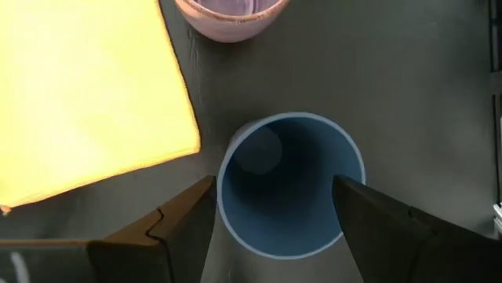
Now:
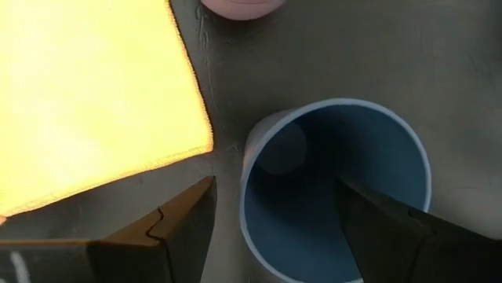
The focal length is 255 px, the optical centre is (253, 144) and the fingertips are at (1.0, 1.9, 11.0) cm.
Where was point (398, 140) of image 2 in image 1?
[346, 150]
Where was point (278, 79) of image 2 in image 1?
[257, 92]
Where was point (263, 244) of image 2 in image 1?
[242, 230]
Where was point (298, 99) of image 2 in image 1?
[273, 108]
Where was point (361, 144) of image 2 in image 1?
[321, 150]
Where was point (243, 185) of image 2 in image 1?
[220, 180]
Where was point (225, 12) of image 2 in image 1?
[213, 36]
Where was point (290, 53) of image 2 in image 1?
[268, 70]
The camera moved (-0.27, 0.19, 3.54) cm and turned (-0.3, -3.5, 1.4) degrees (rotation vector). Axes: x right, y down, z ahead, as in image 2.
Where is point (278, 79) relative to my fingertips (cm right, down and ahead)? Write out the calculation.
Match in image 1: (257, 92)
Lens distortion: small
Without the rotation = (257, 92) rotated by (0.3, 3.5, -1.4) degrees = (271, 90)
Disparity in y = 90 - 79 = 11 px
Pixels from centre = 90 - 144 = -54 px
Depth = (focal length * move down - pixels from centre * move ahead) / disparity = (255 * 0.19 - (-54) * 3.54) / 11 = (48.45 - (-191.16)) / 11 = 239.61 / 11 = 21.8 cm
Right of the camera = (x - centre x) * depth / focal length = (278 - 253) * 21.8 / 255 = 2.1 cm
Down from the camera = (y - centre y) * depth / focal length = (79 - 144) * 21.8 / 255 = -5.6 cm
Offset = (right, down, depth) - fingertips = (2.1, -5.6, 21.8) - (1.0, 1.9, 11.0) = (1.1, -7.5, 10.8) cm
Between the fingers? no
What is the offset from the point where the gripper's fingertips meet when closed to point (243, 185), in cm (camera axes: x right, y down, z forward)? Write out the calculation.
Match in image 1: (220, 180)
Lens distortion: small
Without the rotation = (220, 180) rotated by (0.3, 3.5, -1.4) degrees = (237, 179)
Disparity in x = 237 - 243 = -6 px, too small to triangulate
Depth ~ 9.8 cm
Right of the camera = (x - centre x) * depth / focal length = (243 - 253) * 9.8 / 255 = -0.4 cm
Down from the camera = (y - centre y) * depth / focal length = (185 - 144) * 9.8 / 255 = 1.6 cm
Offset = (right, down, depth) - fingertips = (-0.4, 1.6, 9.8) - (1.0, 1.9, 11.0) = (-1.4, -0.3, -1.2) cm
Between the fingers? yes
